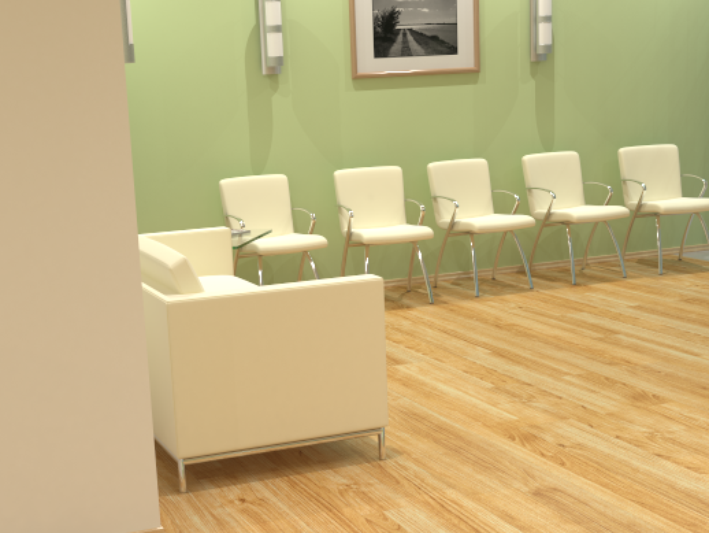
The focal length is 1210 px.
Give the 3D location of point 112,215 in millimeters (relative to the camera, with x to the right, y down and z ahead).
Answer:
(-769, -161, 3849)

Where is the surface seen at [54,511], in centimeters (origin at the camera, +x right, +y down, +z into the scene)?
(-98, 80, 389)

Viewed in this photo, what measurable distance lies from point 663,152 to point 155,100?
388 cm

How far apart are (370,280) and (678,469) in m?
1.37

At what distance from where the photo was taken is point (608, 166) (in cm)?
945

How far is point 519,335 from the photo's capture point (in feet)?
23.1

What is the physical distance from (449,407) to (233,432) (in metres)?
1.35

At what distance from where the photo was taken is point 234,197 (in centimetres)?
807

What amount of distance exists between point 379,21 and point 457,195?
4.34ft

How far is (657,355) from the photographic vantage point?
21.1 feet

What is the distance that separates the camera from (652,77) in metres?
9.49

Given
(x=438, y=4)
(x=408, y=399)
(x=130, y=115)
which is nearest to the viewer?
(x=408, y=399)

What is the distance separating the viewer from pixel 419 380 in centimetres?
610

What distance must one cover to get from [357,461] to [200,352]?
32.8 inches

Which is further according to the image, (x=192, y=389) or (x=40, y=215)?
(x=192, y=389)

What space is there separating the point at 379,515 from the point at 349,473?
0.49m

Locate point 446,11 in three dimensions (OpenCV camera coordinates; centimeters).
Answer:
(65, -179, 874)

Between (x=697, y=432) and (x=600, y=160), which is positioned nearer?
(x=697, y=432)

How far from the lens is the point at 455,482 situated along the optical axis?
4537 mm

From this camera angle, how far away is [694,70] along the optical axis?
9.64m

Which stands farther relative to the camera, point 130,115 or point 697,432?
point 130,115

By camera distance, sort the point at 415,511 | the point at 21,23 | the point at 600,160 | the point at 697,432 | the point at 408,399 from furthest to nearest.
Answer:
the point at 600,160 → the point at 408,399 → the point at 697,432 → the point at 415,511 → the point at 21,23

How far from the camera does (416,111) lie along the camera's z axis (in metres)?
8.75
